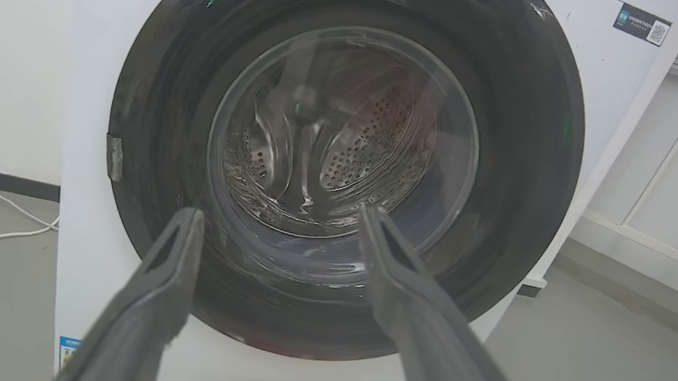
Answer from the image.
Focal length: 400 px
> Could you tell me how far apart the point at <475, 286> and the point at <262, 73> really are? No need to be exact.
Roughly 35 cm.
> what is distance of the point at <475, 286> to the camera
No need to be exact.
Roughly 50 cm.
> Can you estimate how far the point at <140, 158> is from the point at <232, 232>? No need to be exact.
Roughly 15 cm.
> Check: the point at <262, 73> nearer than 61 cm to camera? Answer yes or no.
Yes.
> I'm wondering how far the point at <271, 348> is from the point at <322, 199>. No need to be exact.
Roughly 21 cm.
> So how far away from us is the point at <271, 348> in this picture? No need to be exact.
Roughly 51 cm.
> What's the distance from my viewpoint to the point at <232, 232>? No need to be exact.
Roughly 48 cm.
